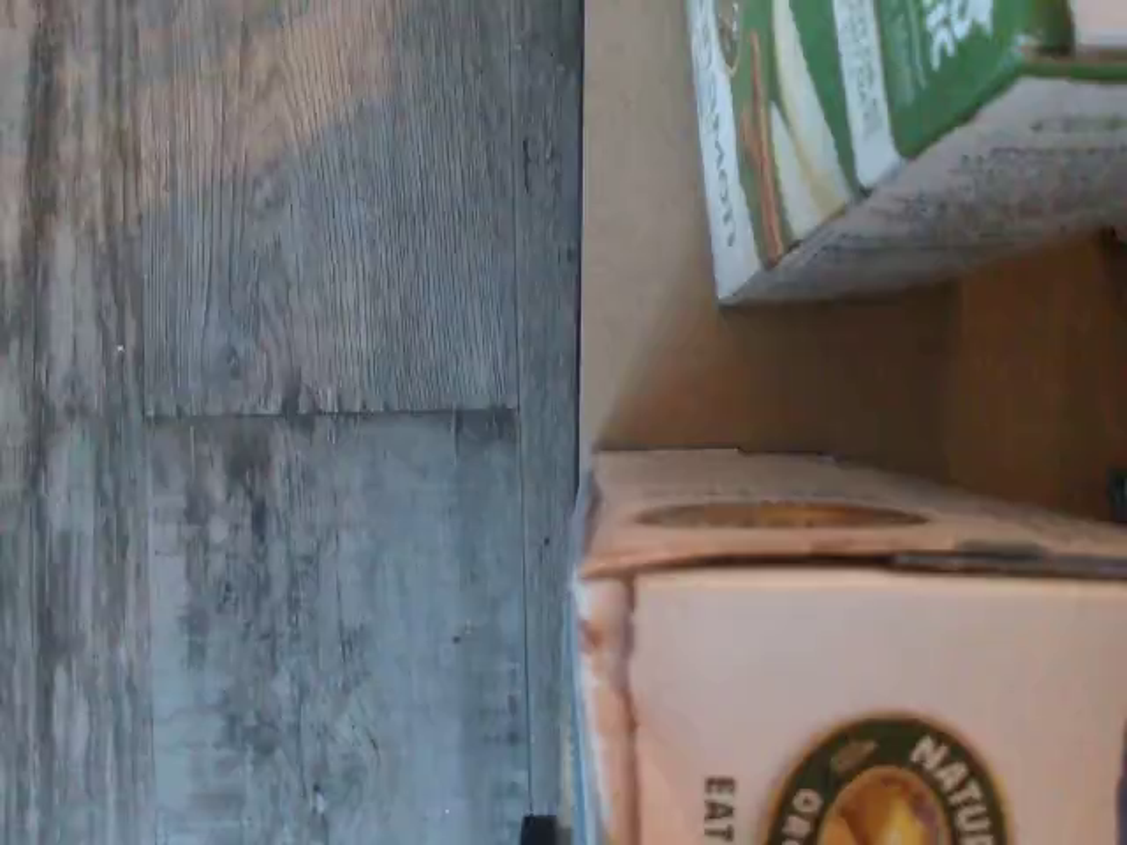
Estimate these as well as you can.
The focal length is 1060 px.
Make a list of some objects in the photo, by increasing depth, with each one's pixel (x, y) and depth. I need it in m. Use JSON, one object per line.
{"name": "green and white box", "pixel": [849, 146], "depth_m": 0.136}
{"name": "brown cardboard box", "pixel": [1009, 381], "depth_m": 0.286}

